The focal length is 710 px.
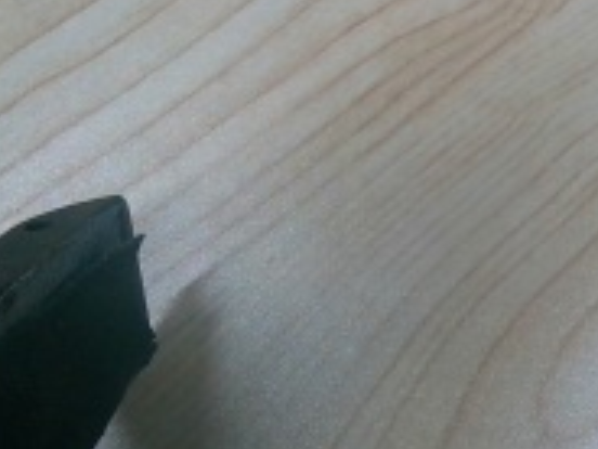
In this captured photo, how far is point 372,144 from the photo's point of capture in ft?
0.356

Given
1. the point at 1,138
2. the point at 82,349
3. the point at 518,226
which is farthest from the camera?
the point at 1,138

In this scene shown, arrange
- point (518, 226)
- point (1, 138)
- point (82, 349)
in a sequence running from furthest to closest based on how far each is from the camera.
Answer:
point (1, 138) → point (518, 226) → point (82, 349)

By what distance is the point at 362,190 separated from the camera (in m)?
0.106

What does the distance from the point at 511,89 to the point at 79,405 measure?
0.075m

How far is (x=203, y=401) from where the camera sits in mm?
98

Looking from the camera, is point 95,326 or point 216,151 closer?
point 95,326

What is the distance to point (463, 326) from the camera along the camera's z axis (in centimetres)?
9.5

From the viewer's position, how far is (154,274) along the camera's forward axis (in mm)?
107

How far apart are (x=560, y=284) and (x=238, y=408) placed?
0.155ft

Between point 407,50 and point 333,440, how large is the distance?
0.203ft

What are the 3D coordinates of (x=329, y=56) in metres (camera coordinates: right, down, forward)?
(0.005, -0.027, 0.116)

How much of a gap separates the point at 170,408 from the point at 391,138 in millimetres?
50

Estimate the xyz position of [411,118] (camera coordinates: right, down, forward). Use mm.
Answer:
(18, -16, 109)

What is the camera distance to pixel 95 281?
8.1cm

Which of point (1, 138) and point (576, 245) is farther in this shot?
point (1, 138)

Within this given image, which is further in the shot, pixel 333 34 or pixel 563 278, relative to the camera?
pixel 333 34

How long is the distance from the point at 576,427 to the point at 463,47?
6.2 centimetres

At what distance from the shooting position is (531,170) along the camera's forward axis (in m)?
0.102

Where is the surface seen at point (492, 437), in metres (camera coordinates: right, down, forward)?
(0.025, 0.028, 0.089)

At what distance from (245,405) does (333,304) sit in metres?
0.018

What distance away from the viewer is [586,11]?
111mm

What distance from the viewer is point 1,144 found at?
0.392 ft
